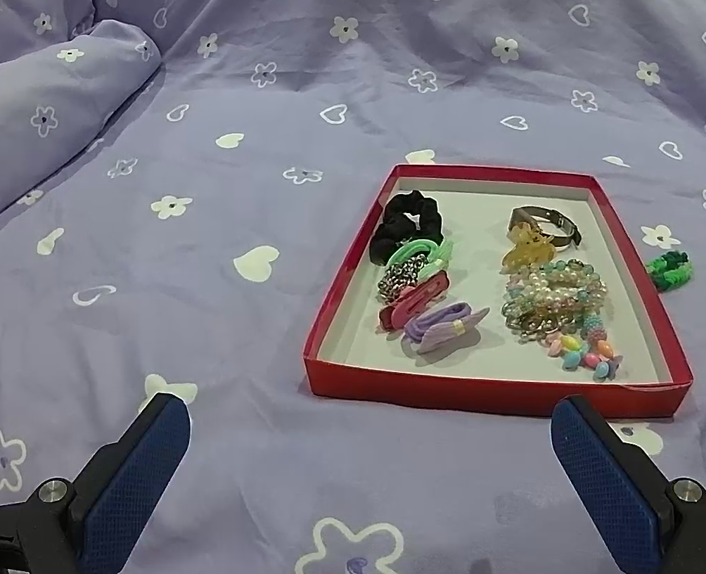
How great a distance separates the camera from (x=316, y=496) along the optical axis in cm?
17.1

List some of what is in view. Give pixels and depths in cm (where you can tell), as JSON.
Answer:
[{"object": "red tray", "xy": [496, 397], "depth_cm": 20.1}, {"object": "black scrunchie", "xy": [406, 223], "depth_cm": 36.5}, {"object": "green braided band", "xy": [670, 270]}]

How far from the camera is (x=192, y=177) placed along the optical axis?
1.514 ft

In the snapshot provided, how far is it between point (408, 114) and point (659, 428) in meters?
0.48

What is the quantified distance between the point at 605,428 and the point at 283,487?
14.0cm

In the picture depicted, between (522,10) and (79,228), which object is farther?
(522,10)

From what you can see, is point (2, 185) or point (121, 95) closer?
point (2, 185)

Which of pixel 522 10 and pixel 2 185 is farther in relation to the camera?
pixel 522 10

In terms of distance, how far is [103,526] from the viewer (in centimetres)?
6.3

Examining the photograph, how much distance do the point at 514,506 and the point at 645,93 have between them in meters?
0.67

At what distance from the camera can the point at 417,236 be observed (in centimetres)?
34.3

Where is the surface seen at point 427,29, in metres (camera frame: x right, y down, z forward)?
(0.107, -0.377, 0.549)

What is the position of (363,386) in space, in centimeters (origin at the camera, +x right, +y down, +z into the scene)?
(0.5, 5.2, 22.1)

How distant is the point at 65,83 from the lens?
18.89 inches

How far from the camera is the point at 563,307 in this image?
25.4cm

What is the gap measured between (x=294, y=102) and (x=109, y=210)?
30.4cm

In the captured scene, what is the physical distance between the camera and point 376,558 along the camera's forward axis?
0.14 meters

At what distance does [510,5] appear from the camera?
1.749 feet
